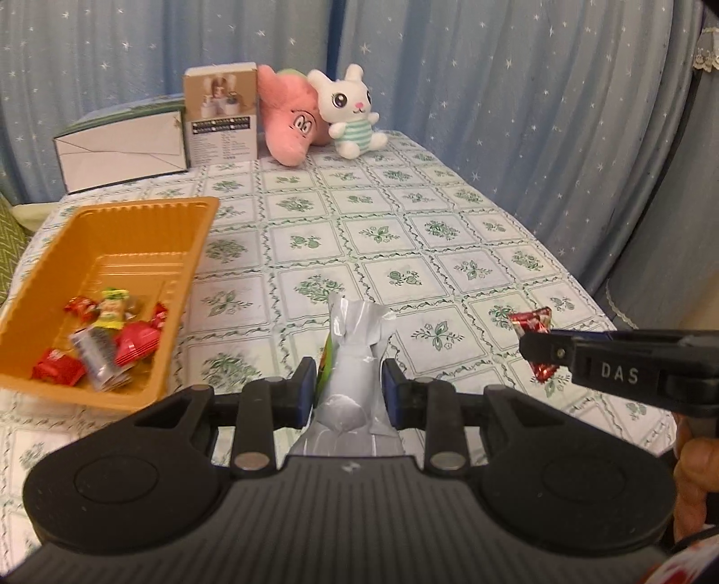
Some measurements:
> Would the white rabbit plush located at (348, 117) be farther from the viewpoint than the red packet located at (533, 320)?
Yes.
